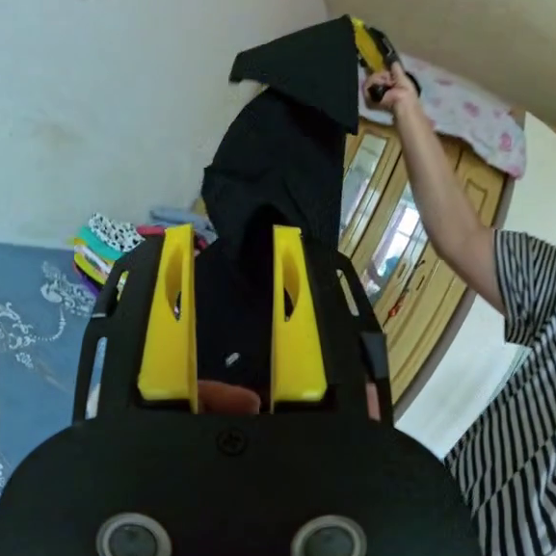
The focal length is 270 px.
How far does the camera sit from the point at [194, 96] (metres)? It's roughly 1.284 metres from the lens.
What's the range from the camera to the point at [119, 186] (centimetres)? Looks like 120.0 centimetres.
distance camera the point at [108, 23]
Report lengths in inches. 24.3 inches.
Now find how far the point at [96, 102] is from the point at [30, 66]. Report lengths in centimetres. About 35.1 centimetres, straight-line.
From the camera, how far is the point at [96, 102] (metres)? Estimated at 0.819 metres.
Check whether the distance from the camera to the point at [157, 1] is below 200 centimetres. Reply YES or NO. YES
